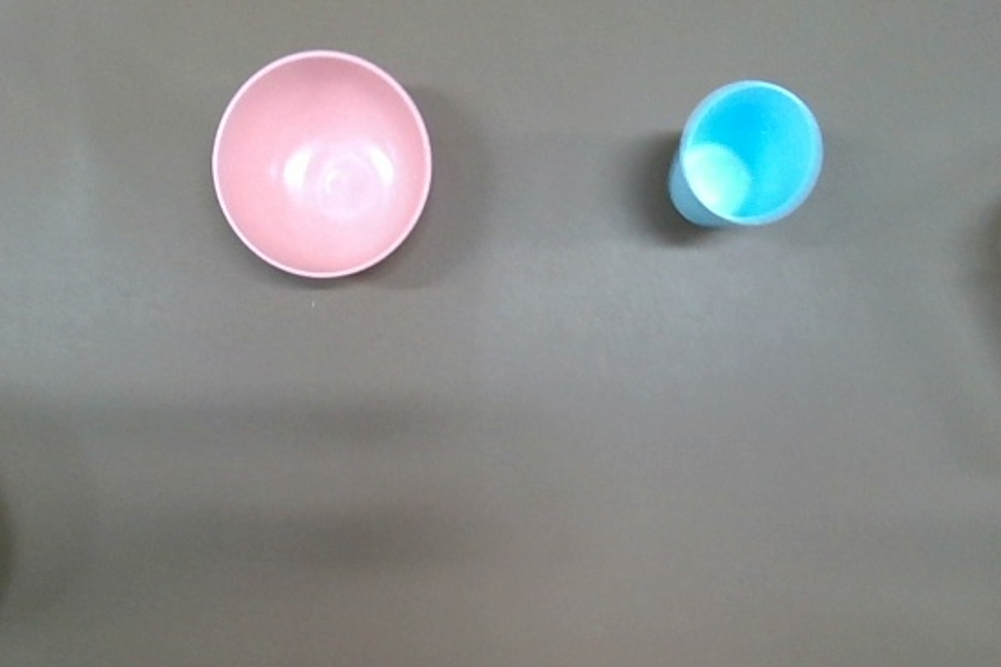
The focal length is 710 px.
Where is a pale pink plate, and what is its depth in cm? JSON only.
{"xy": [322, 143], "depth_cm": 46.6}
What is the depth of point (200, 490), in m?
0.508
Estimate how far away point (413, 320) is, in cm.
49.1
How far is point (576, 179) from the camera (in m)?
0.476
